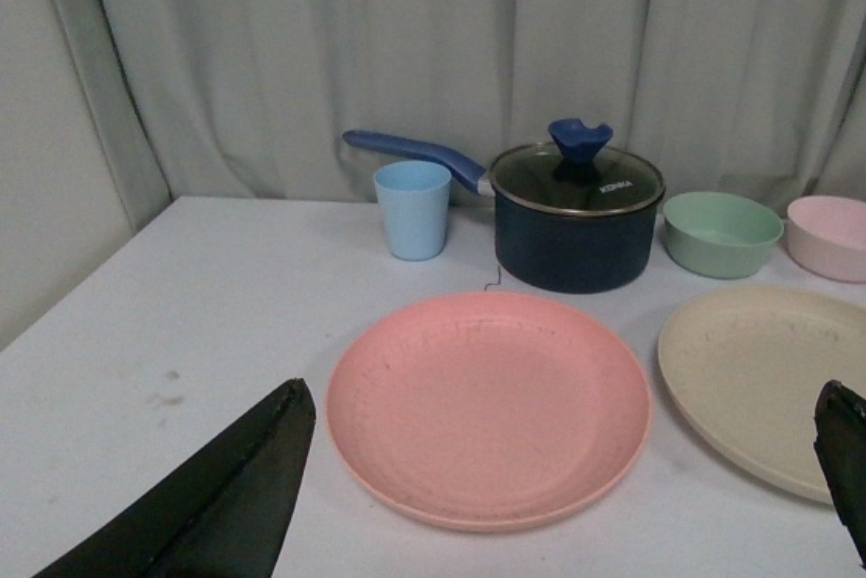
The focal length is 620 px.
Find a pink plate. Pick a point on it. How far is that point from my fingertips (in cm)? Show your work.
Where the fingertips would meet: at (550, 385), depth ≈ 10.2 cm
Pink plate: at (487, 409), depth ≈ 45.5 cm
Forward = object depth - fingertip depth = 45.5 - 10.2 = 35.3 cm
Right of the fingertips ≈ -1.5 cm
Down from the fingertips ≈ 9.2 cm
Total distance = sqrt(forward^2 + right^2 + down^2) = sqrt(35.3^2 + (-1.5)^2 + 9.2^2) = 36.5 cm
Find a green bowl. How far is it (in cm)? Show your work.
Position in the image: (738, 227)
Edges: (665, 235), (781, 235)
Apparent size = 781 - 665 = 116 px
Actual size ≈ 11.4 cm
Depth = focal length * actual size / apparent size = 620 * 11.4 / 116 = 60.9 cm
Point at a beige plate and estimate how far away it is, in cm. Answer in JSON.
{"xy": [749, 354], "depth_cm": 50.7}
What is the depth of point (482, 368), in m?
0.50
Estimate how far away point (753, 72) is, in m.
0.62
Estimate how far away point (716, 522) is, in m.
0.38
